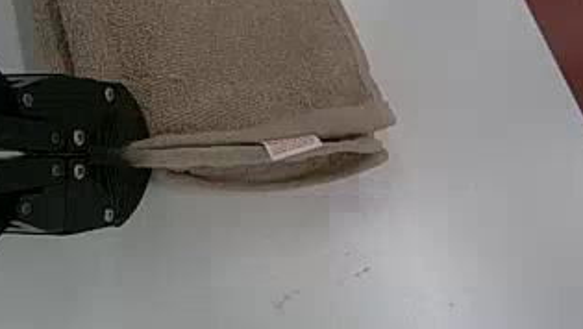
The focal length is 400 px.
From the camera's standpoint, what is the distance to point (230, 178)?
0.21 meters

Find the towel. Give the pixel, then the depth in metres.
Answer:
(219, 24), 0.230 metres

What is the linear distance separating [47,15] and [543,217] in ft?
1.16

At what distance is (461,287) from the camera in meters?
0.26

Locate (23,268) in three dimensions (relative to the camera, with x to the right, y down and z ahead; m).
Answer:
(-0.117, 0.046, 0.173)

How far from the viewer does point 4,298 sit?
16.8 cm

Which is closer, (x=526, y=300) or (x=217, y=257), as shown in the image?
(x=217, y=257)

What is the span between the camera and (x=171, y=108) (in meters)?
0.21

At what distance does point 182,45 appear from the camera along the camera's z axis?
0.22 m

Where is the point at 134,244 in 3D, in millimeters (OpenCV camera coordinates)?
(-76, 39, 193)

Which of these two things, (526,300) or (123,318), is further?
(526,300)

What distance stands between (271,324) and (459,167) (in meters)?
0.17

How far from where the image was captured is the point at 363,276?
0.24 metres

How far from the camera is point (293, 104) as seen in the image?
9.15 inches

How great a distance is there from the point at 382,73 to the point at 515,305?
182 mm

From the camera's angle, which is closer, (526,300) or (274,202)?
(274,202)

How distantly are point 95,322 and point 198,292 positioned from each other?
4.7 centimetres

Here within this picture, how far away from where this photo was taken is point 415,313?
244 millimetres
